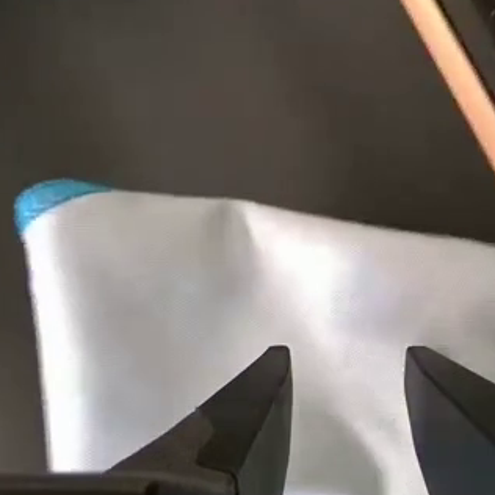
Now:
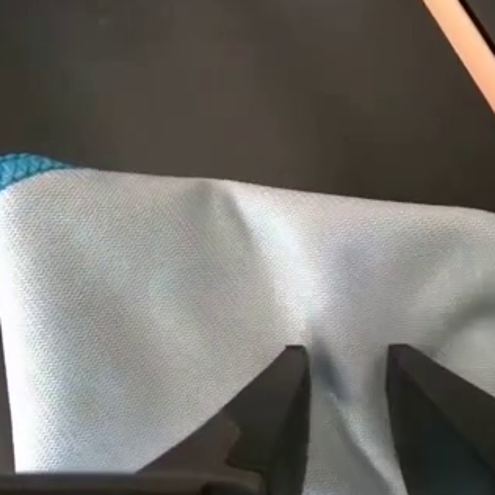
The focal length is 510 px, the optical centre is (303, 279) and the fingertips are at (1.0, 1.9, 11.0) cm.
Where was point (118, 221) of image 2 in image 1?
[146, 240]
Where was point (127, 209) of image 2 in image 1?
[155, 229]
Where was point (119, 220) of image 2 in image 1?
[147, 239]
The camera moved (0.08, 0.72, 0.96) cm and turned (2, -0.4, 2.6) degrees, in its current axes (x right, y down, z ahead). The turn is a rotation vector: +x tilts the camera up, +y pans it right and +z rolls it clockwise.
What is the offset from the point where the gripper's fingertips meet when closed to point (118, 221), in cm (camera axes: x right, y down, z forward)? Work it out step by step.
Match in image 1: (146, 240)
Lens distortion: small
With the camera's turn undone = (146, 240) rotated by (-2, 0.4, -2.6) degrees = (149, 265)
Disparity in y = 265 - 221 = 44 px
Pixels from centre = 265 - 279 = -14 px
Depth = (focal length * move down - pixels from centre * move ahead) / disparity = (510 * 0.72 - (-14) * 0.96) / 44 = (367.2 - (-13.44)) / 44 = 380.64 / 44 = 8.7 cm
Right of the camera = (x - centre x) * depth / focal length = (118 - 303) * 8.7 / 510 = -3.2 cm
Down from the camera = (y - centre y) * depth / focal length = (221 - 279) * 8.7 / 510 = -1.0 cm
From the fingertips = (right, down, depth) - fingertips = (-3.2, -1.0, 8.7) - (1.0, 1.9, 11.0) = (-4.2, -2.9, -2.3) cm
Would the fingertips close on that exact spot? no
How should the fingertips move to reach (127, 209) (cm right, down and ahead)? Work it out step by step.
Match in image 1: (155, 229)
Lens distortion: small
With the camera's turn undone = (155, 229) rotated by (-2, 0.4, -2.6) degrees = (158, 254)
Disparity in y = 254 - 209 = 45 px
Pixels from centre = 254 - 279 = -25 px
Depth = (focal length * move down - pixels from centre * move ahead) / disparity = (510 * 0.72 - (-25) * 0.96) / 45 = (367.2 - (-24)) / 45 = 391.2 / 45 = 8.7 cm
Right of the camera = (x - centre x) * depth / focal length = (127 - 303) * 8.7 / 510 = -3.0 cm
Down from the camera = (y - centre y) * depth / focal length = (209 - 279) * 8.7 / 510 = -1.2 cm
From the fingertips = (right, down, depth) - fingertips = (-3.0, -1.2, 8.7) - (1.0, 1.9, 11.0) = (-4.0, -3.1, -2.3) cm
Would the fingertips close on that exact spot? no
